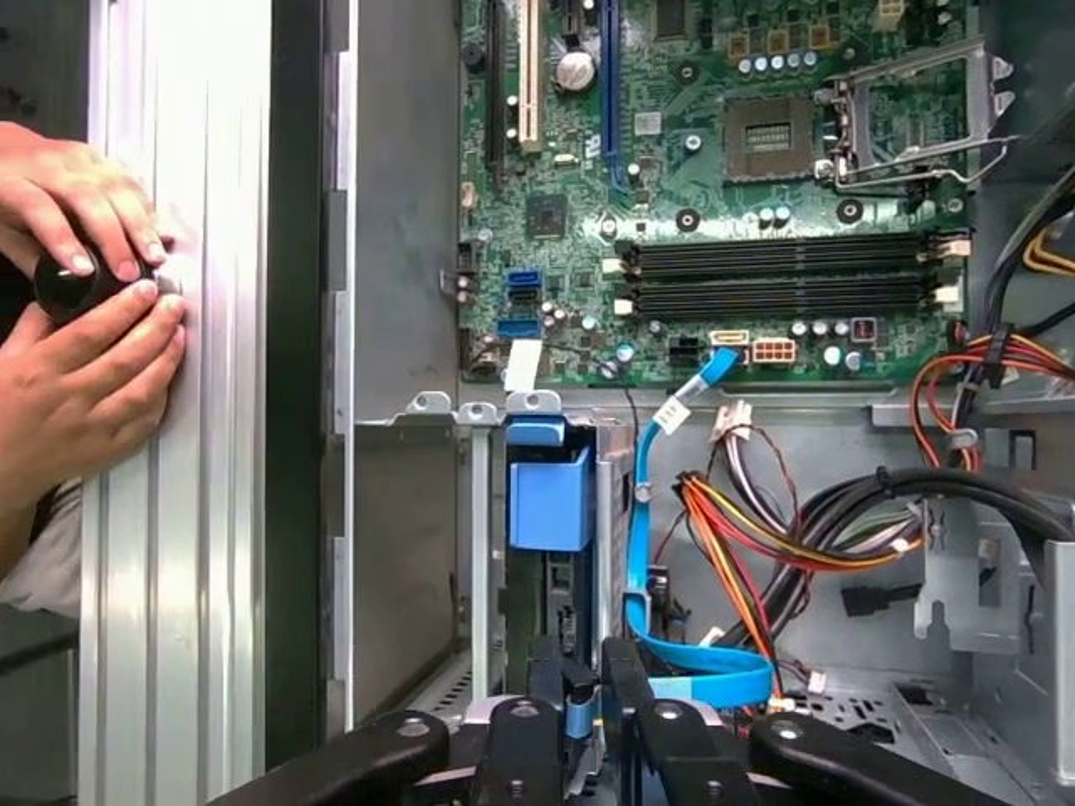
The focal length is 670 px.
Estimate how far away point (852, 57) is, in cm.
31.6
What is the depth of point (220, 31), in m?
0.42
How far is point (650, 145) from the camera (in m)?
0.34
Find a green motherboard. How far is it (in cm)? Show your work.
Location: (659, 210)
Opposite edges: (461, 193), (964, 193)
Size in the image = 964 - 461 = 503 px
Physical size: about 24.5 cm
Depth = focal length * physical size / size in the image = 670 * 24.5 / 503 = 32.6 cm
